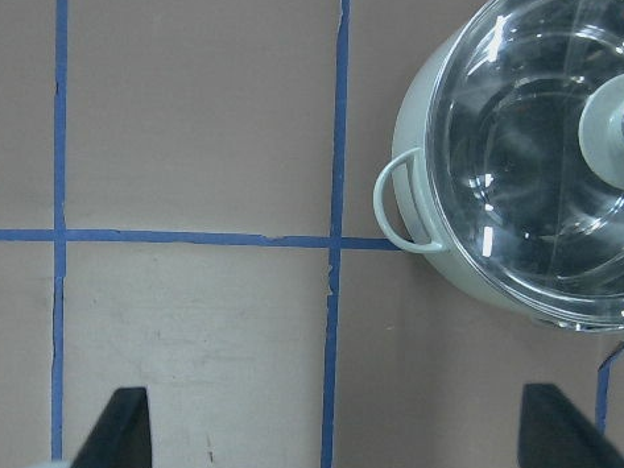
Query: I'd like to know the distance between the point at (479,239) and the pot at (416,139).
Result: 7.9 cm
Query: How far are the point at (12,429) and the point at (457,189) from each other?
Result: 43.0 cm
Query: please estimate depth for the point at (479,239)
Result: 41.3 cm
Query: Need depth of the pot at (416,139) from the camera.
Result: 41.8 cm
Query: How far does the camera sit from the point at (12,429)?
Result: 53.1 cm
